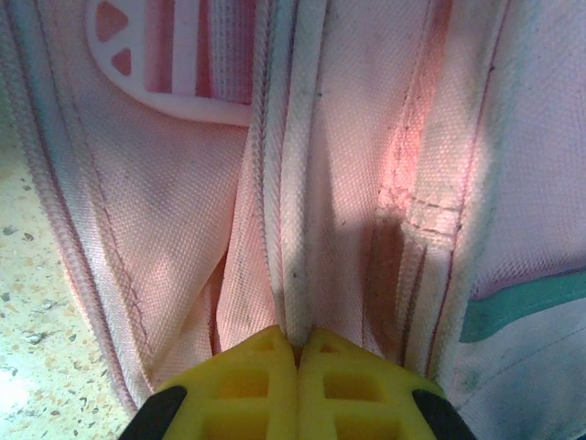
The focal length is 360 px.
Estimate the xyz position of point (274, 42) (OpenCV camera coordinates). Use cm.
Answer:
(-0.4, -3.6, 7.3)

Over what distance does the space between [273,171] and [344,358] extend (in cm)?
4.3

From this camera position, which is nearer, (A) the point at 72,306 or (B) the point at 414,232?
(B) the point at 414,232

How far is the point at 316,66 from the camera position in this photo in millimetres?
75

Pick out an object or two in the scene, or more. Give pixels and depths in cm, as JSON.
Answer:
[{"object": "bag", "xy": [302, 230], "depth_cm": 8.2}]

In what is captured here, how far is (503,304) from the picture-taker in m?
0.11

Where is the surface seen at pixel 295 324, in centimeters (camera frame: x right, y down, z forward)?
(0.1, 2.5, 8.6)

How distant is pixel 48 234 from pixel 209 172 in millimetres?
55

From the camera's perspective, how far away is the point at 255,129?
0.259 ft

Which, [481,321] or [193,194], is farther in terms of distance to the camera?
[481,321]

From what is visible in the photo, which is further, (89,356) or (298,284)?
(89,356)

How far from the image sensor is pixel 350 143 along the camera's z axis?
0.09m

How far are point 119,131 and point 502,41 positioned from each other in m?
0.09

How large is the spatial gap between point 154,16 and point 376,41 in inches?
2.00

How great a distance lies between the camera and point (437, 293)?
8.3cm

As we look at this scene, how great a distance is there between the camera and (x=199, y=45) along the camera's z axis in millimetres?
82

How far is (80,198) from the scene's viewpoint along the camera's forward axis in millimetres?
88

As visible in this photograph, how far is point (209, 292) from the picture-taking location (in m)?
0.10
